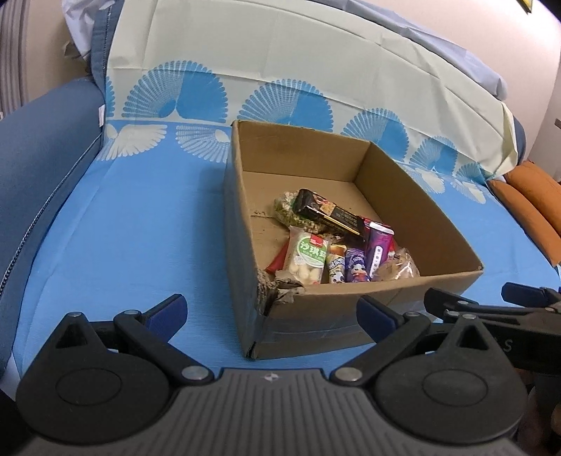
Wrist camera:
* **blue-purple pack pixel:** <356, 268>
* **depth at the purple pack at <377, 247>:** 14 in
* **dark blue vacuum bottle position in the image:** dark blue vacuum bottle not found
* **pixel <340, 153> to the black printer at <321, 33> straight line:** not visible
